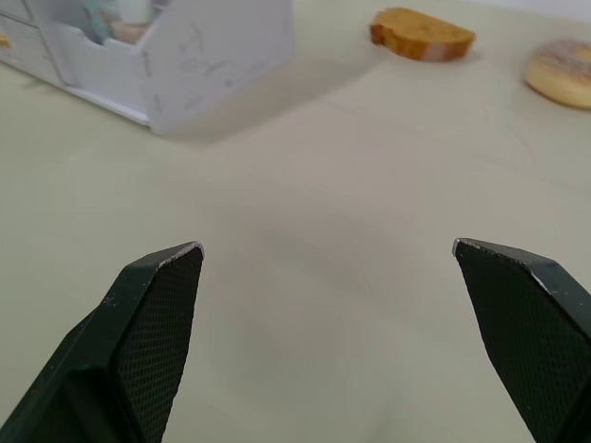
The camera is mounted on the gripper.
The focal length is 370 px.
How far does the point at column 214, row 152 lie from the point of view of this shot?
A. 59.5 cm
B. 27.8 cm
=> B. 27.8 cm
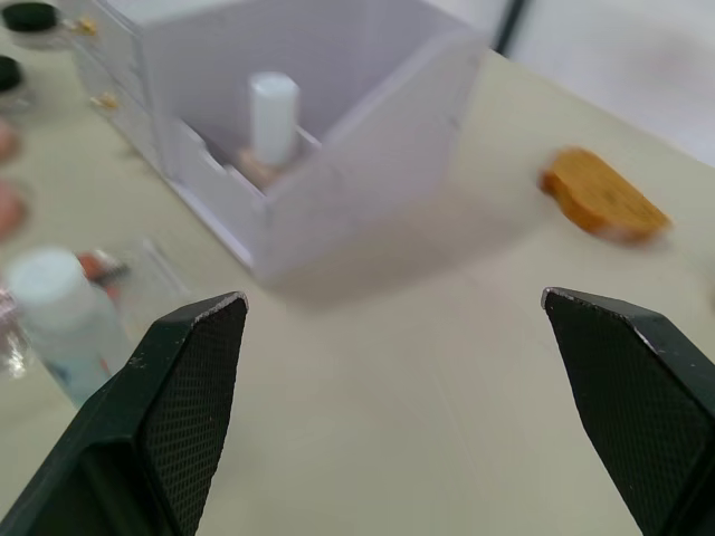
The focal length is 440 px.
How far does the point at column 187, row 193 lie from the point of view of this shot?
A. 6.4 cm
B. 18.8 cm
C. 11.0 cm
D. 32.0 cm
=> D. 32.0 cm
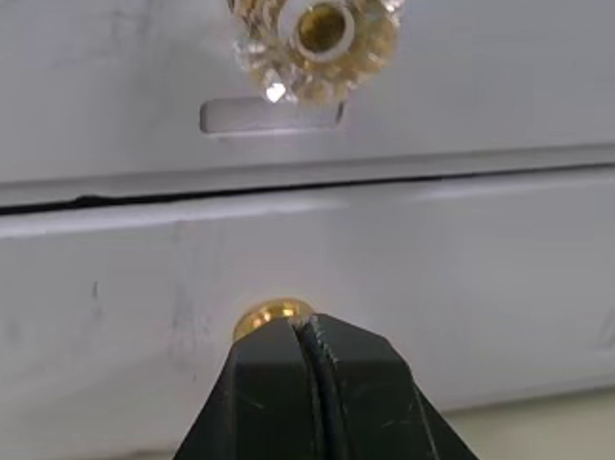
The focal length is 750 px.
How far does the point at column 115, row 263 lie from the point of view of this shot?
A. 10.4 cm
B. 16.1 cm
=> A. 10.4 cm
